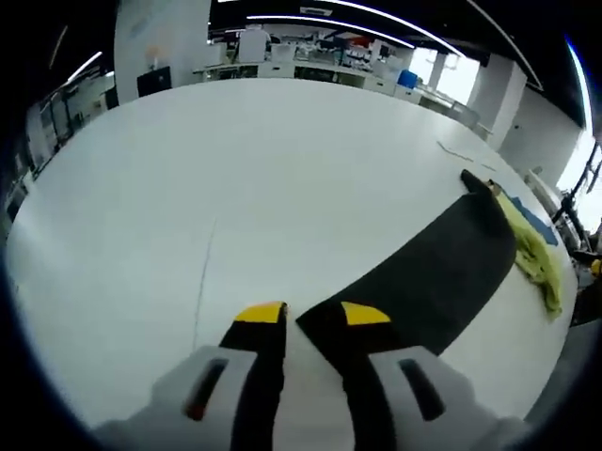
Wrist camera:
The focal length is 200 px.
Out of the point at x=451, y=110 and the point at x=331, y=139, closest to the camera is the point at x=331, y=139.
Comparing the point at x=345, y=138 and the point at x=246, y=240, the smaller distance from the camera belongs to the point at x=246, y=240.
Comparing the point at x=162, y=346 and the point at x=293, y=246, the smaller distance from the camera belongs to the point at x=162, y=346.
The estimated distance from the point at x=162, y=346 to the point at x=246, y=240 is eleven centimetres.
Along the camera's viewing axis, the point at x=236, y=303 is twelve centimetres out.
